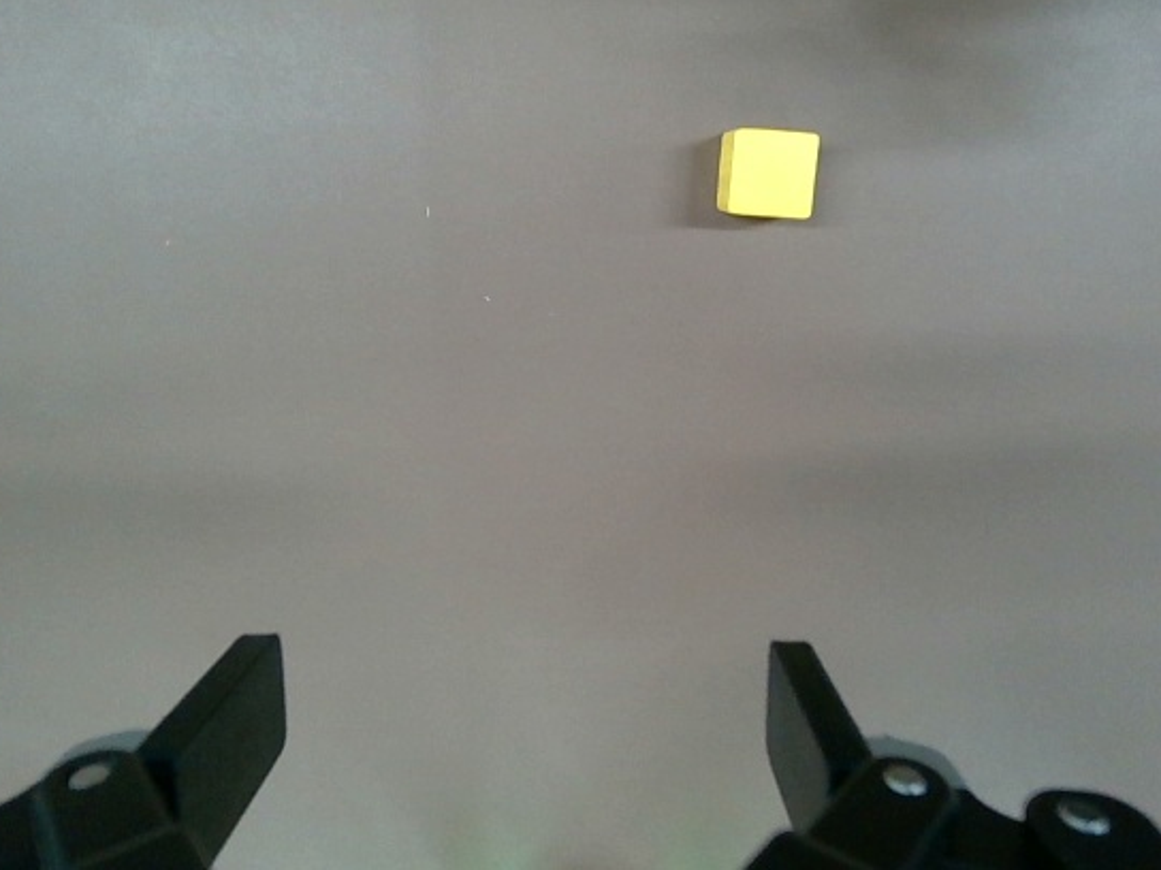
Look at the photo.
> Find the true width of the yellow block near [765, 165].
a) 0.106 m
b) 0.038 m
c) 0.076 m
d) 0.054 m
d
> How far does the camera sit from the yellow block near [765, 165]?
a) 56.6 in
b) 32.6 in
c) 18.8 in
c
